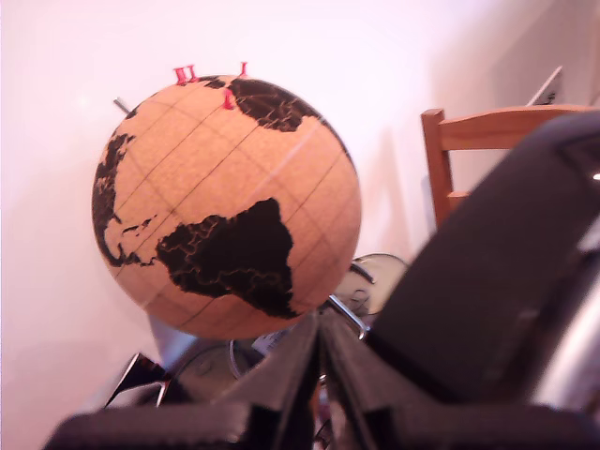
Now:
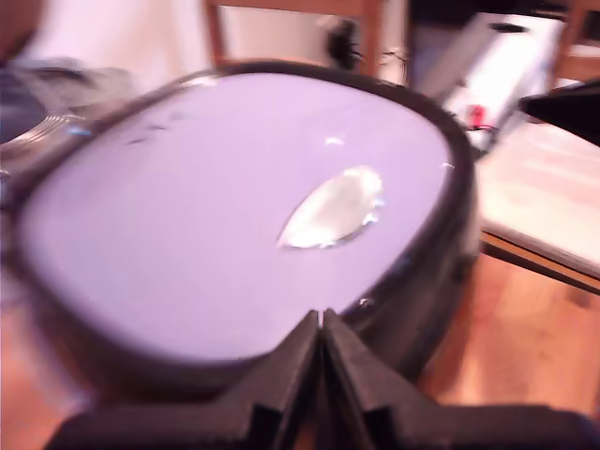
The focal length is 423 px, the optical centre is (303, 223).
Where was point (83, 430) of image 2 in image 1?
on the gripper
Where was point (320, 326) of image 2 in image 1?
on the gripper
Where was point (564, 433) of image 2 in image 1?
on the gripper
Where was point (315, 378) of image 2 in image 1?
on the gripper
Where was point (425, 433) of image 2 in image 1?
on the gripper
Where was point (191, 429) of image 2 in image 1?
on the gripper
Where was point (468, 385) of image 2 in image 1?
out of view
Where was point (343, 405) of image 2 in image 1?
on the gripper
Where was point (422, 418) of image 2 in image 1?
on the gripper
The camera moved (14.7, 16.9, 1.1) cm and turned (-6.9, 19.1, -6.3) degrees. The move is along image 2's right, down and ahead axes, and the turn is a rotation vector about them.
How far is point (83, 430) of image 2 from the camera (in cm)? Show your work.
In image 1: it moves with the camera, so can't triangulate
Estimated depth ≈ 5.5 cm
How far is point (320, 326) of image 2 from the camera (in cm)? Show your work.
In image 1: it moves with the camera, so can't triangulate
Estimated depth ≈ 11.7 cm
